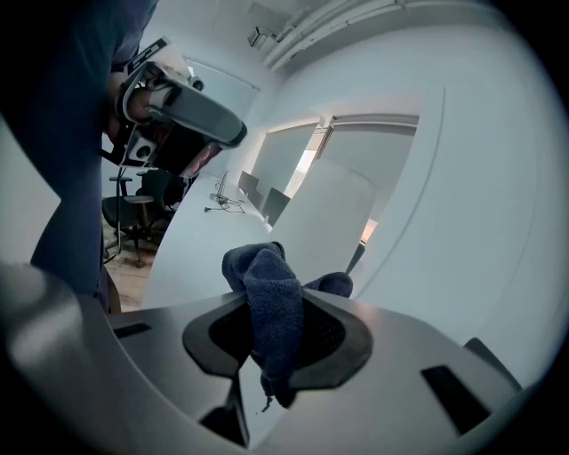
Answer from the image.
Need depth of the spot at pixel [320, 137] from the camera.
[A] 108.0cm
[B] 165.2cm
[A]
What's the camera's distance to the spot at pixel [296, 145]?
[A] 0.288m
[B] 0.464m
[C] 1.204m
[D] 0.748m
[C]
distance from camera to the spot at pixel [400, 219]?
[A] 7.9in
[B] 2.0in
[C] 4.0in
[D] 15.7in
[D]
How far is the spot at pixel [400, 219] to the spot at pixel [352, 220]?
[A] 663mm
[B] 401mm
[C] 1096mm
[B]
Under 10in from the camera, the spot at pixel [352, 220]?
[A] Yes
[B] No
[A]
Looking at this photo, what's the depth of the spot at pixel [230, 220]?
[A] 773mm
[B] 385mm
[A]
